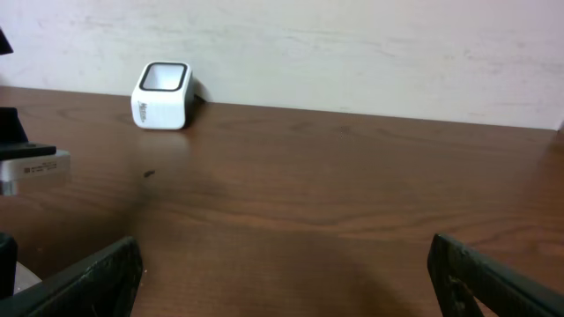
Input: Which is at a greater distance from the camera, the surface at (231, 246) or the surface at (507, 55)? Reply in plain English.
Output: Of the surface at (231, 246) and the surface at (507, 55), the more distant from the viewpoint is the surface at (507, 55).
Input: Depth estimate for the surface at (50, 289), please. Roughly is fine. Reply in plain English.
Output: The surface at (50, 289) is at a depth of 69 mm.
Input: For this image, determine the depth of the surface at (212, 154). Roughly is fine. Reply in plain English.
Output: Looking through the camera, the surface at (212, 154) is about 439 mm away.
